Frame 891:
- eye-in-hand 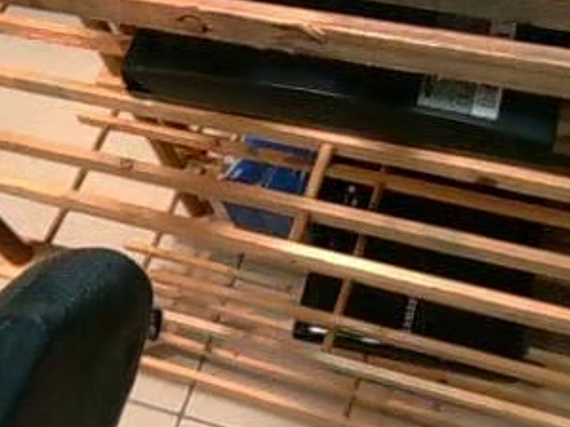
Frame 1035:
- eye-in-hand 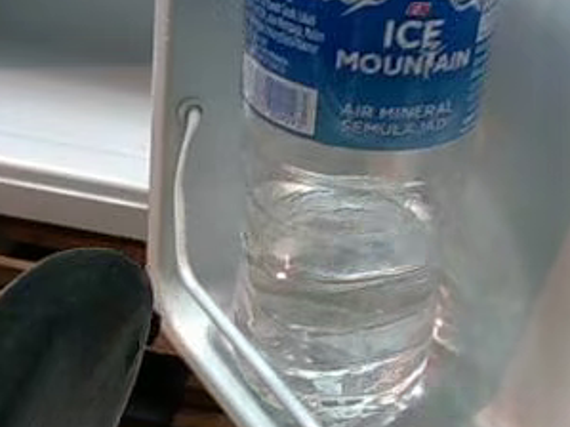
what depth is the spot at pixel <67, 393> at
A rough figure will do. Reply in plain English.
The z-distance from the camera to the spot at pixel <67, 393> is 7 cm.
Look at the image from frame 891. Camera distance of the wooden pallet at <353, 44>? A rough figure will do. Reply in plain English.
The camera sees the wooden pallet at <353, 44> at a depth of 24 cm.
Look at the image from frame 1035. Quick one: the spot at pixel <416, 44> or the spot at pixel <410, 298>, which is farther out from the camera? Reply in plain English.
Depth comparison of the spot at pixel <410, 298> and the spot at pixel <416, 44>: the farther is the spot at pixel <410, 298>.
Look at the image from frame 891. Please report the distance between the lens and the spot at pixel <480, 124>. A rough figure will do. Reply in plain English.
From where the picture was taken, the spot at pixel <480, 124> is about 36 cm away.
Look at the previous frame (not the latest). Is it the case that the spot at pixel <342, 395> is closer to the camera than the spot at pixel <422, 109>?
no
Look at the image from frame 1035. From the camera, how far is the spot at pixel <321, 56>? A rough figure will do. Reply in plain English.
In camera coordinates, the spot at pixel <321, 56> has a depth of 15 cm.
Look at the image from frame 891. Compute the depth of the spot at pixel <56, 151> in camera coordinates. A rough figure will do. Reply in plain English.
Along the camera's viewing axis, the spot at pixel <56, 151> is 46 cm out.
